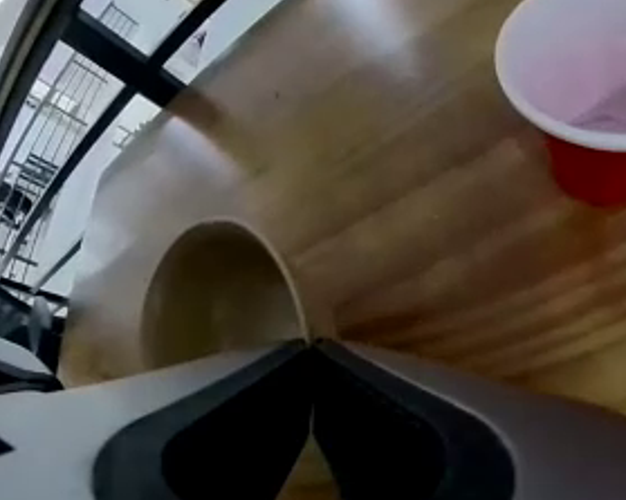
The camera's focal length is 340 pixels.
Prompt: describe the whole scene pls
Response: A wrist or gripper camera looks down at a shiny wooden surface, with the closed gripper fingers at the bottom of the frame. A brownish round container is on the left just past the fingertips, and a red cup with a white interior is cut off at the upper right. Dark bars and a bright background with some racks or metal frames show at the upper left.

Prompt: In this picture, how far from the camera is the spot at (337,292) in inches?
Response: 8.9

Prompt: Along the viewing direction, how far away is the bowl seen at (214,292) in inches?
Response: 6.6

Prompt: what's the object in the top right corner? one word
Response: cup

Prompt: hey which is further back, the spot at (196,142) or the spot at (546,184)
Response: spot at (196,142)

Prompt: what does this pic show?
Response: A gripper's view of a wooden tabletop with a brownish round container near the fingertips and a red and white cup off to the right.

